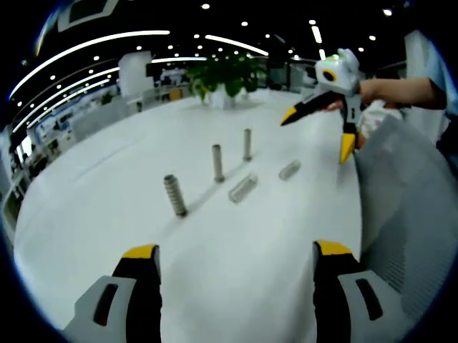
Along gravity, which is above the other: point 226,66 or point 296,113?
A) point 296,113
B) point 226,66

B) point 226,66

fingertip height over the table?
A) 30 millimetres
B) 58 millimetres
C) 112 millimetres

A) 30 millimetres

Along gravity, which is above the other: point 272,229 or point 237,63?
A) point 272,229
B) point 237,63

B) point 237,63

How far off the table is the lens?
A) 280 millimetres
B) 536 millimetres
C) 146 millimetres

C) 146 millimetres

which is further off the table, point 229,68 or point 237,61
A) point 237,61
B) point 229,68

A) point 237,61

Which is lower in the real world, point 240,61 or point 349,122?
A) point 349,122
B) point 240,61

A) point 349,122

